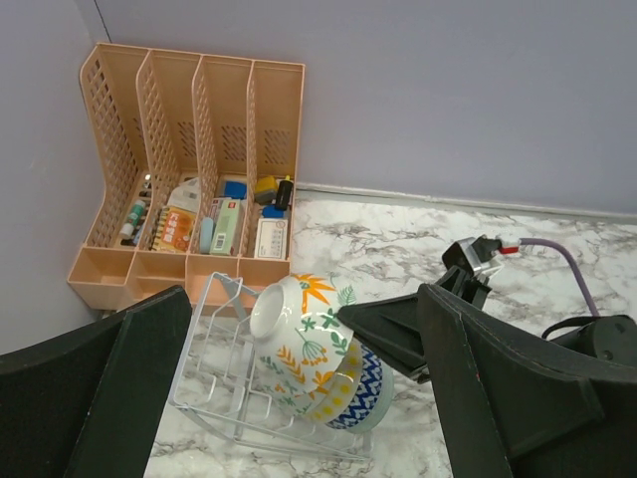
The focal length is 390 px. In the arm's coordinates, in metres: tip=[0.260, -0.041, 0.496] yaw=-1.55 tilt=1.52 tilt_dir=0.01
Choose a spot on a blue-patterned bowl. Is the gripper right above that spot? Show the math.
Blue-patterned bowl: pixel (370, 403)
Where the gripper would land: (280, 466)
Error right in the picture ≈ 0.101 m
Error up in the picture ≈ 0.050 m
Picture right, in the arm's axes = (cos(yaw), sin(yaw)) = (cos(-1.55), sin(-1.55)) = (0.021, -1.000)
Picture up, in the arm's axes = (-sin(yaw), cos(yaw)) = (1.000, 0.021)
Move = error right × picture right + error up × picture up = 0.101 × (0.021, -1.000) + 0.050 × (1.000, 0.021) = (0.052, -0.100) m
Target = tip + move = (0.260, -0.041) + (0.052, -0.100) = (0.312, -0.141) m
Length of the move = √(0.052² + (-0.100)²) = 0.113 m
Lined up (within 0.02 m)? 0.113 ≥ 0.02, so no
